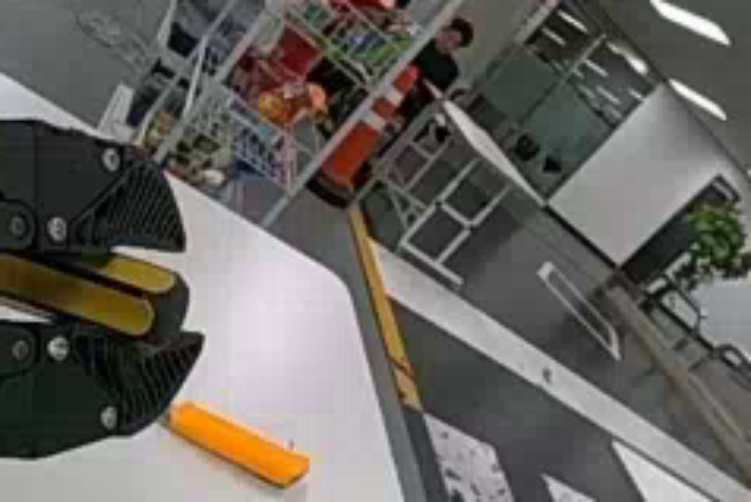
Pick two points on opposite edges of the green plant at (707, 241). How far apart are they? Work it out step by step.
Real span: about 78.0 cm
Opposite edges: (700, 205), (716, 279)
Span in the image = sqrt((716 - 700)^2 + (279 - 205)^2) = 76 px
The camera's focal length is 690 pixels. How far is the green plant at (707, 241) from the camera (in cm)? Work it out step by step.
Depth = focal length * real span / span in the image = 690 * 78.0 / 76 = 708.2 cm
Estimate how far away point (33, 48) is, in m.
2.584
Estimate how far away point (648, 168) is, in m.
6.928
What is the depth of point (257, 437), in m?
0.564
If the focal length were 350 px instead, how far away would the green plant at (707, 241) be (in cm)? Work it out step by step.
Depth = focal length * real span / span in the image = 350 * 78.0 / 76 = 359.2 cm
